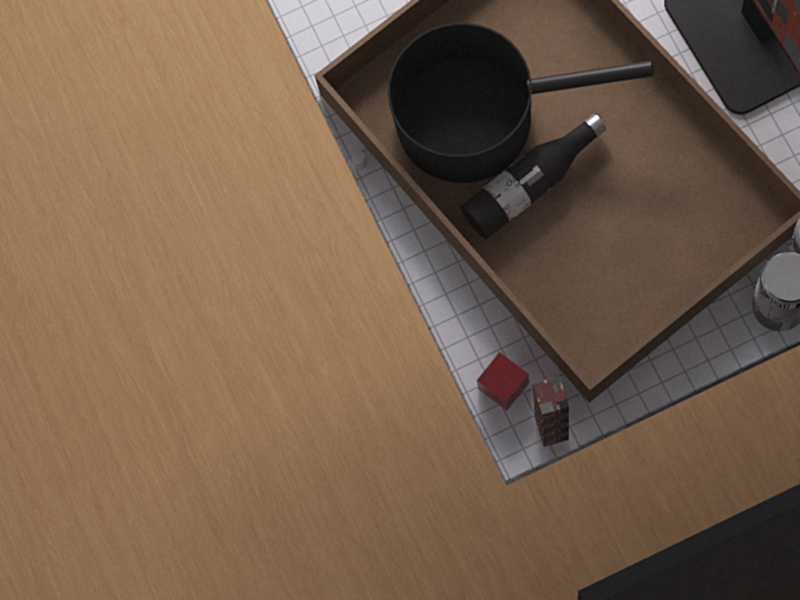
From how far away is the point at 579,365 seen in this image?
2.779 metres

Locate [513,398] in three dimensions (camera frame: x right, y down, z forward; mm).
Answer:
(155, 135, 2753)

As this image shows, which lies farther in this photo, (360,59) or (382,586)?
(382,586)

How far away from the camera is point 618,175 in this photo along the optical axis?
2.852m

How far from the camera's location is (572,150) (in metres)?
2.822

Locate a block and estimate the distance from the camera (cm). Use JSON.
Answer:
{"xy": [503, 381], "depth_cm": 273.2}

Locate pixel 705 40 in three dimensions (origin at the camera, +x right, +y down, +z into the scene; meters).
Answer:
(0.439, -0.373, 2.893)

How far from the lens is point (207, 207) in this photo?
12.728ft

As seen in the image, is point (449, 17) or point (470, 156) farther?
point (449, 17)

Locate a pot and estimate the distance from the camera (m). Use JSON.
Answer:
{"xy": [473, 99], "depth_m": 2.898}

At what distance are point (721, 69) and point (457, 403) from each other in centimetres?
106.0

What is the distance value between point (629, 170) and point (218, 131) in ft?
4.182

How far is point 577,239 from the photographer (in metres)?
2.830

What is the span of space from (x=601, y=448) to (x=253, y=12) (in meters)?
1.111

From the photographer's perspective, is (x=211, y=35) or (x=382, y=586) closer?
(x=382, y=586)

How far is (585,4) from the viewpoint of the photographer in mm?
2931

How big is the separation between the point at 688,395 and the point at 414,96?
584 mm

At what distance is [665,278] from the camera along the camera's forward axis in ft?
9.200

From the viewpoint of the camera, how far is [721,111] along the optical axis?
9.157ft
